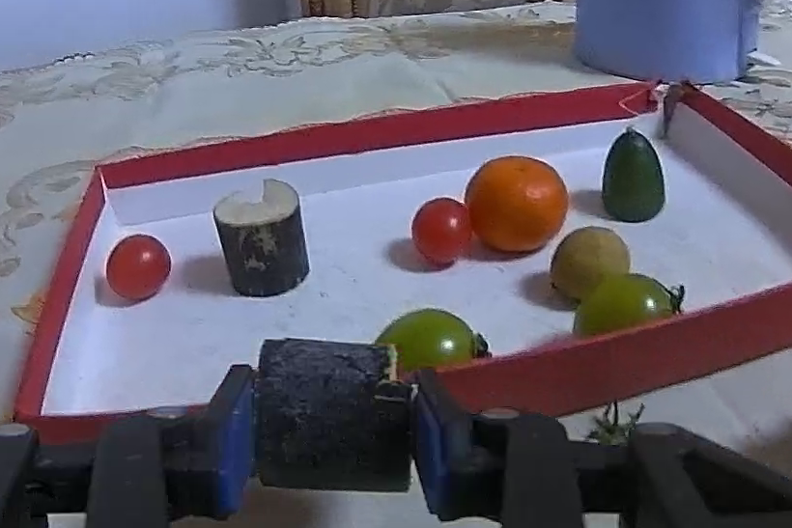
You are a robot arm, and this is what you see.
If the frame stays fixed, which way must the picture move to put the green cone-shaped fruit at (x=633, y=176) in the centre, left or right? Answer: Left
Using column numbers that increase to the right, is the column of the green cone-shaped fruit at (x=633, y=176) the smaller number compared with the dark cut cylinder at (x=260, y=244)? Answer: No
